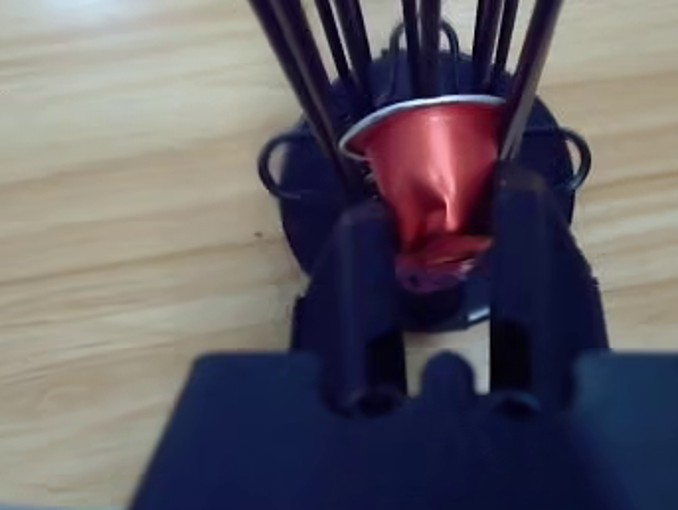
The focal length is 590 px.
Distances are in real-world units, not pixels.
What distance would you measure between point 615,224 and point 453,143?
12.8 cm

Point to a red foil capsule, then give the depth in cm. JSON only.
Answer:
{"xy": [427, 176], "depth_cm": 11.2}

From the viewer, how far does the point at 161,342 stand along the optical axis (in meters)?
0.226

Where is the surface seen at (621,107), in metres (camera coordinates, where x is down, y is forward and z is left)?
(-0.059, 0.219, -0.113)

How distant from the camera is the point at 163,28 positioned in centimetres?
25.2

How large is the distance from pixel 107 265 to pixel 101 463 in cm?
6.8

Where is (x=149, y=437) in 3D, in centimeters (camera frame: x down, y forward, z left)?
(6.2, 22.0, 6.4)

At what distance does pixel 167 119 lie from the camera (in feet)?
0.800

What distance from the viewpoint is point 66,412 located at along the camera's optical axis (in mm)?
226

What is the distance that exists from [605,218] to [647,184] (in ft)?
0.073

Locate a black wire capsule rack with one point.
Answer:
(427,12)

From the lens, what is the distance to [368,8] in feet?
0.792

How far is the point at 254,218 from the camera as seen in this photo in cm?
23.0

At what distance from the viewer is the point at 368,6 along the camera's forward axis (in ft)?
0.792

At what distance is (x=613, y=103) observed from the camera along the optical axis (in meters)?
0.219
